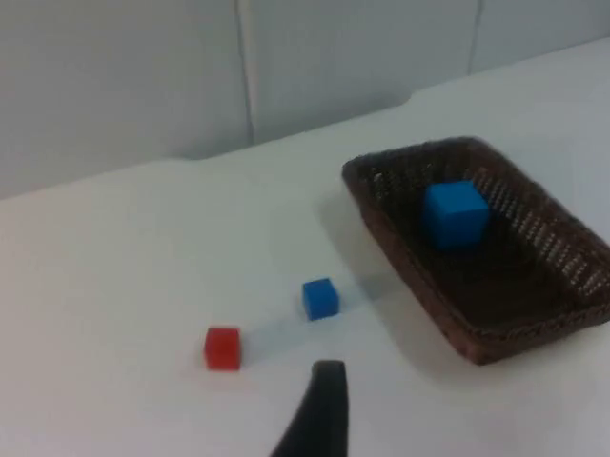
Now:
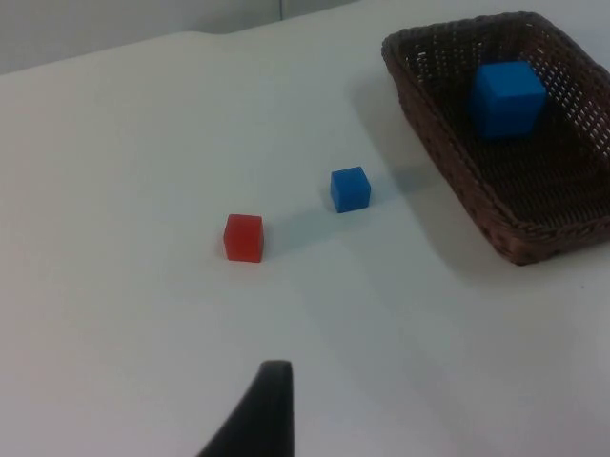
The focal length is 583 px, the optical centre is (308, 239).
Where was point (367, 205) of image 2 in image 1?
[337, 312]
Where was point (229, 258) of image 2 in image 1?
[209, 368]
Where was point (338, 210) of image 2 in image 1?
[310, 318]
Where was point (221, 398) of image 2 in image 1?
out of view
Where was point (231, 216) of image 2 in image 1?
[210, 329]
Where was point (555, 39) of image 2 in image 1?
[494, 160]
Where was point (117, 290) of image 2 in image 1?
[101, 406]
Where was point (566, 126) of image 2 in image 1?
[512, 235]
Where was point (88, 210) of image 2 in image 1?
[73, 328]
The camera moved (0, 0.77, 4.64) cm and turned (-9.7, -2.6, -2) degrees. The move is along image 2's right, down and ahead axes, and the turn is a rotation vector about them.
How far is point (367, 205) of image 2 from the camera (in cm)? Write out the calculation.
Match in image 1: (337, 312)
Lens distortion: small
Corrected for the turn = (337, 312) rotated by (9.7, 2.6, 2) degrees = (363, 214)
Disparity in y = 214 - 205 = 9 px, too small to triangulate
Depth ≈ 53.5 cm
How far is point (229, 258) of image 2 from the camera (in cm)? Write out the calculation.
Match in image 1: (209, 368)
Lens distortion: small
Corrected for the turn = (209, 368) rotated by (9.7, 2.6, 2) degrees = (235, 264)
Disparity in x = 235 - 229 = 6 px, too small to triangulate
Depth ≈ 49.8 cm
